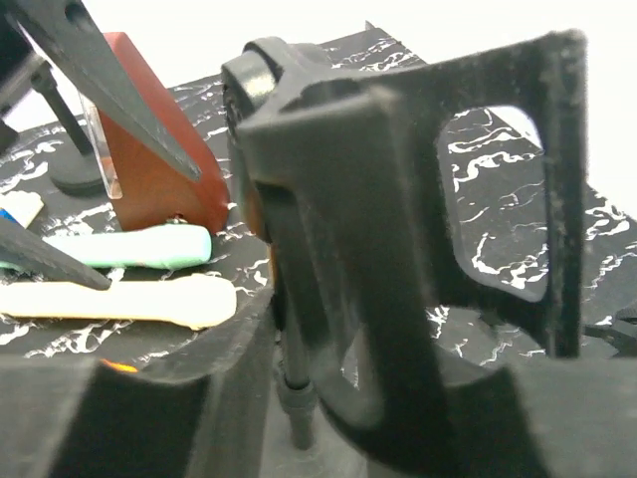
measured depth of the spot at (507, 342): 350 millimeters
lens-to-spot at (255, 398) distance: 102 millimeters
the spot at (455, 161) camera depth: 494 millimeters
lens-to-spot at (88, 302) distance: 359 millimeters
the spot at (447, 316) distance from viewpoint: 367 millimeters
